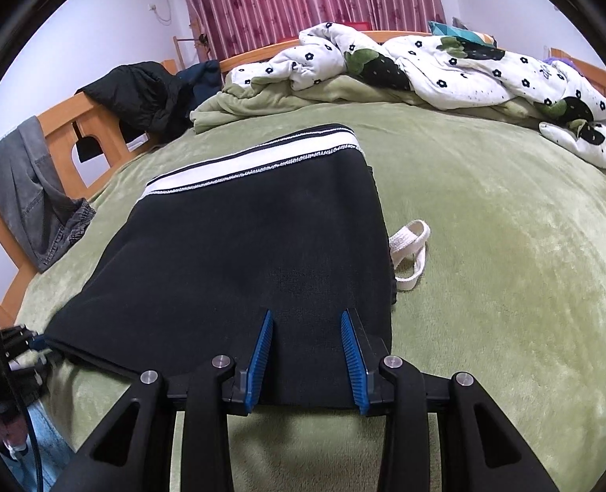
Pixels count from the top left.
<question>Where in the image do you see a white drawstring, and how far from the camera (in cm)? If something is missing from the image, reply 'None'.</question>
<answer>(411, 246), 15.9 centimeters</answer>
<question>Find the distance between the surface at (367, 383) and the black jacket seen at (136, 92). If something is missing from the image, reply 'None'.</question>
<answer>~104.3 centimeters.</answer>
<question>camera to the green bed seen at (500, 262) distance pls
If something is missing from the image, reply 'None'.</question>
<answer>~15.2 centimeters.</answer>
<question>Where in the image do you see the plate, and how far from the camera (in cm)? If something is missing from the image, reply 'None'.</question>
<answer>None</answer>
